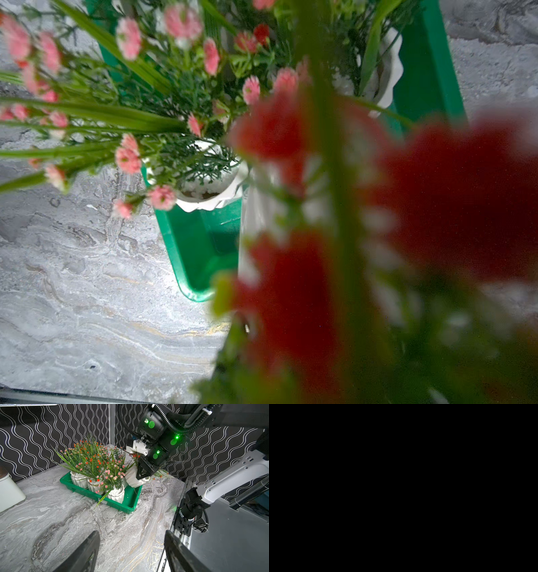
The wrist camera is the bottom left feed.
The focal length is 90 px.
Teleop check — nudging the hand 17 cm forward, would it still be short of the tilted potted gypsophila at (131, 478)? Yes
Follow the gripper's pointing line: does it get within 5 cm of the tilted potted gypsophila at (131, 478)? No
